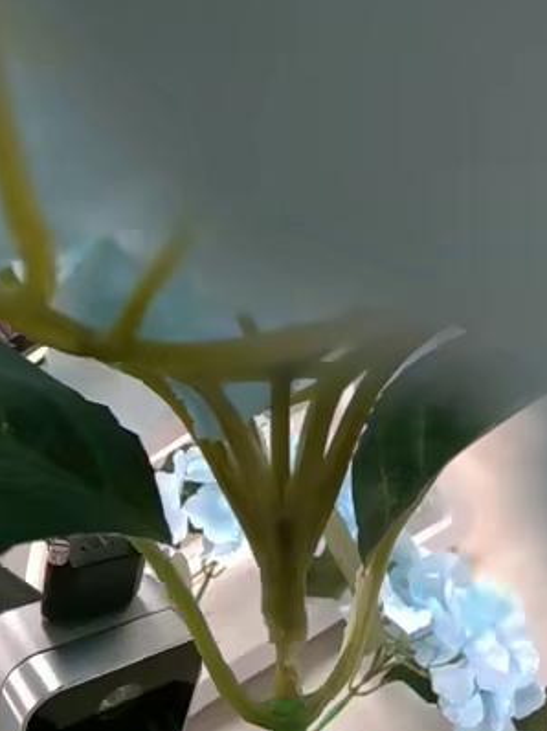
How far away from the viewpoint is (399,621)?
37.9cm

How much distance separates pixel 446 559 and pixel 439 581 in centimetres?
2.9

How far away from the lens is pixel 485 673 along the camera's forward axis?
1.224 ft

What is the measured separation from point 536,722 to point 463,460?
292mm

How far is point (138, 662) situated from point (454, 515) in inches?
17.88

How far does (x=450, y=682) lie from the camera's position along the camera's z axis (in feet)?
1.261

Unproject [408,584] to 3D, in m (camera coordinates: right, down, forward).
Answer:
(0.075, 0.123, 0.395)

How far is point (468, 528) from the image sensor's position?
591mm

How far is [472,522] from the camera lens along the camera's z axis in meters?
0.595

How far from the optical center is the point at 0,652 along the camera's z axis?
0.435 ft

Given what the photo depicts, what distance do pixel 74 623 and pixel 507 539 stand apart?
480mm

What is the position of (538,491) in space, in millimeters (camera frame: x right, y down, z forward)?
(219, 104, 588)

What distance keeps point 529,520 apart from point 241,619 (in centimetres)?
25.9

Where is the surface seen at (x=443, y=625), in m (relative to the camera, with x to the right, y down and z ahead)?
(0.092, 0.140, 0.380)

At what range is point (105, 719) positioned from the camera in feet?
0.454

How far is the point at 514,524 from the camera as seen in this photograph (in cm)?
56.8

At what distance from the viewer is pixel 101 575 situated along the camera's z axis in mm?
146
